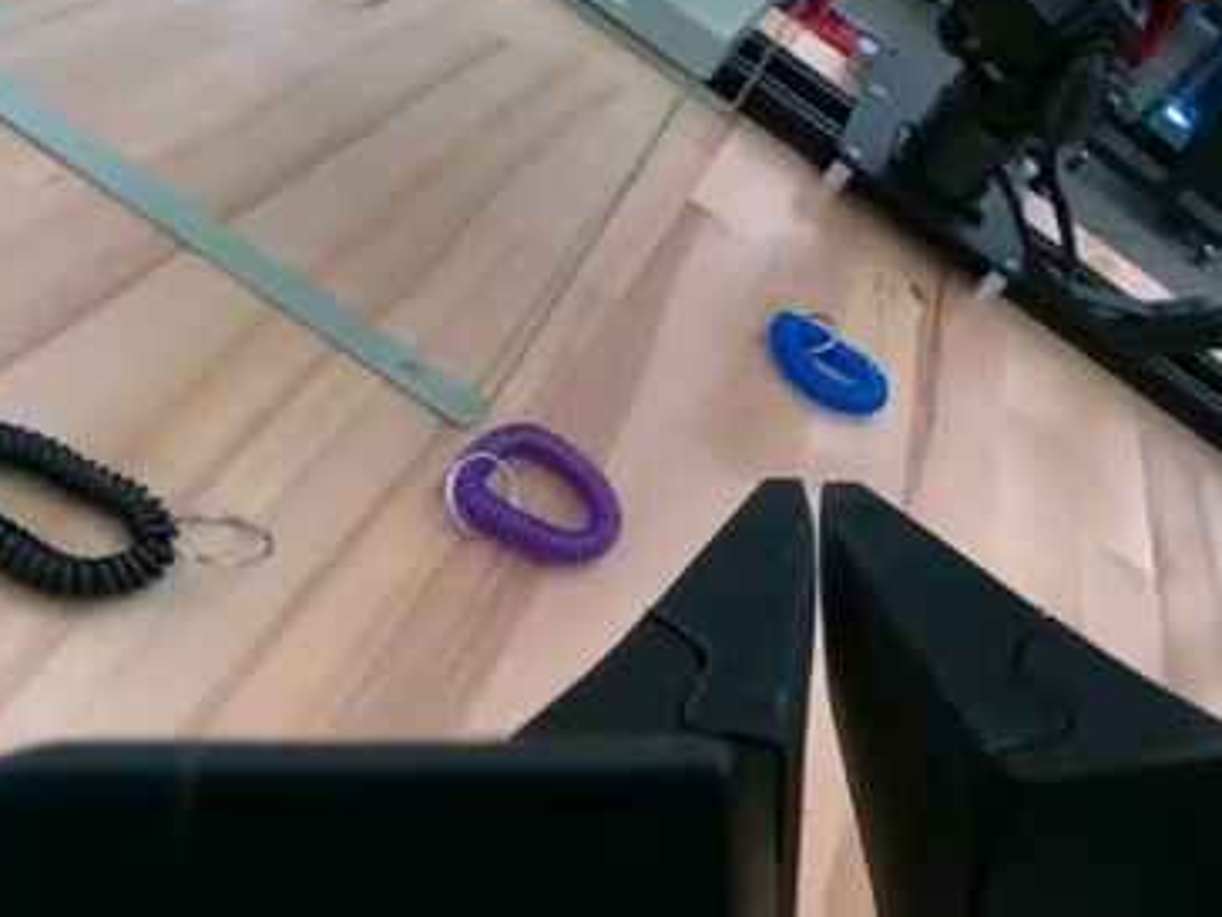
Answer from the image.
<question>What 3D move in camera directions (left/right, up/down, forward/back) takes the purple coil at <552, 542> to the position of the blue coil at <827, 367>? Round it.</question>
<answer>right: 10 cm, up: 5 cm and forward: 15 cm</answer>
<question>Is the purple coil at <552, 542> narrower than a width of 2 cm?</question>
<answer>no</answer>
